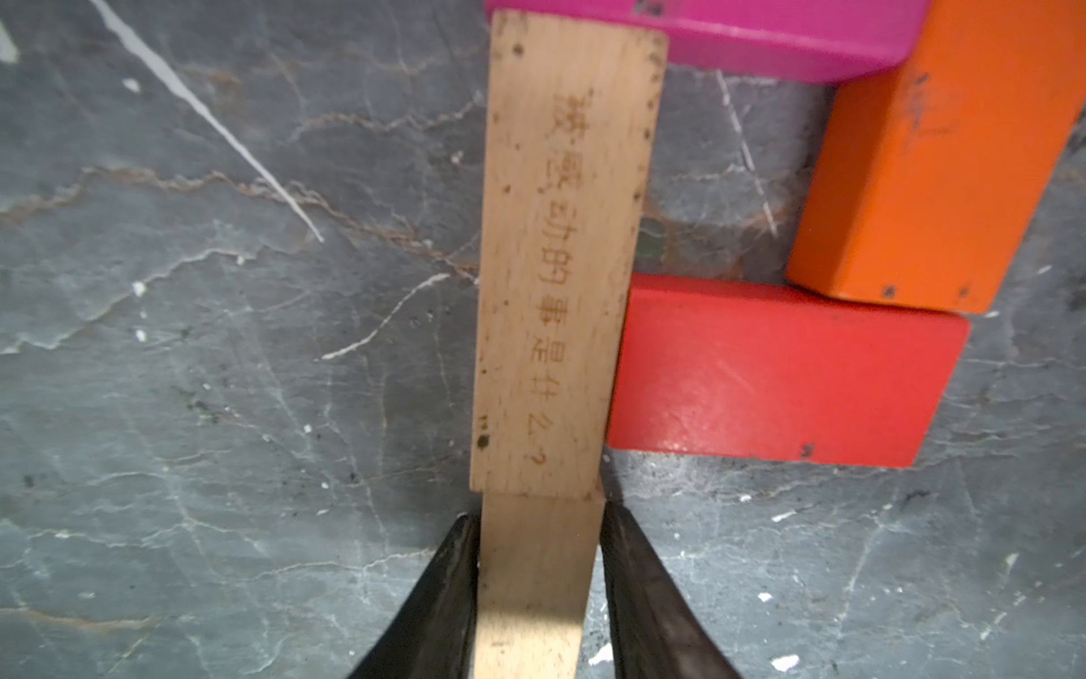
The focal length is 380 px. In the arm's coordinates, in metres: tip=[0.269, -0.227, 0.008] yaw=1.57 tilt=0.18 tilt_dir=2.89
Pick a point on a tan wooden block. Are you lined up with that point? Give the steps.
Tan wooden block: at (538, 581)
Going straight down, the gripper lands at: (542, 539)
Gap right in the image ≈ -0.001 m
Gap up in the image ≈ 0.003 m
Image right, in the arm's axes = (cos(yaw), sin(yaw)) = (cos(1.57), sin(1.57)) = (0.001, 1.000)
Image up, in the arm's axes = (-sin(yaw), cos(yaw)) = (-1.000, 0.001)
Move = gap right × image right + gap up × image up = -0.001 × (0.001, 1.000) + 0.003 × (-1.000, 0.001) = (-0.003, -0.001) m
New position = tip + move = (0.269, -0.227) + (-0.003, -0.001) = (0.266, -0.228) m
Length of the move = √((-0.003)² + (-0.001)²) = 0.003 m
Lined up (within 0.02 m)? 0.003 < 0.02, so yes
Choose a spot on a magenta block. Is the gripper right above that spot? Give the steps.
Magenta block: at (733, 35)
Going straight down, the gripper lands at: (542, 539)
Gap right in the image ≈ 0.026 m
Gap up in the image ≈ 0.096 m
Image right, in the arm's axes = (cos(yaw), sin(yaw)) = (cos(1.57), sin(1.57)) = (0.001, 1.000)
Image up, in the arm's axes = (-sin(yaw), cos(yaw)) = (-1.000, 0.001)
Move = gap right × image right + gap up × image up = 0.026 × (0.001, 1.000) + 0.096 × (-1.000, 0.001) = (-0.096, 0.026) m
New position = tip + move = (0.269, -0.227) + (-0.096, 0.026) = (0.173, -0.201) m
Length of the move = √((-0.096)² + 0.026²) = 0.099 m
Lined up (within 0.02 m)? 0.099 ≥ 0.02, so no
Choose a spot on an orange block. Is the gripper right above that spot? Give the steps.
Orange block: at (940, 159)
Going straight down, the gripper lands at: (542, 539)
Gap right in the image ≈ 0.059 m
Gap up in the image ≈ 0.081 m
Image right, in the arm's axes = (cos(yaw), sin(yaw)) = (cos(1.57), sin(1.57)) = (0.001, 1.000)
Image up, in the arm's axes = (-sin(yaw), cos(yaw)) = (-1.000, 0.001)
Move = gap right × image right + gap up × image up = 0.059 × (0.001, 1.000) + 0.081 × (-1.000, 0.001) = (-0.081, 0.059) m
New position = tip + move = (0.269, -0.227) + (-0.081, 0.059) = (0.188, -0.168) m
Length of the move = √((-0.081)² + 0.059²) = 0.100 m
Lined up (within 0.02 m)? 0.100 ≥ 0.02, so no
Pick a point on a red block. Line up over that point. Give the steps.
Red block: at (776, 372)
Going straight down, the gripper lands at: (542, 539)
Gap right in the image ≈ 0.041 m
Gap up in the image ≈ 0.049 m
Image right, in the arm's axes = (cos(yaw), sin(yaw)) = (cos(1.57), sin(1.57)) = (0.001, 1.000)
Image up, in the arm's axes = (-sin(yaw), cos(yaw)) = (-1.000, 0.001)
Move = gap right × image right + gap up × image up = 0.041 × (0.001, 1.000) + 0.049 × (-1.000, 0.001) = (-0.049, 0.041) m
New position = tip + move = (0.269, -0.227) + (-0.049, 0.041) = (0.220, -0.186) m
Length of the move = √((-0.049)² + 0.041²) = 0.064 m
Lined up before moving (within 0.02 m)? 0.064 ≥ 0.02, so no
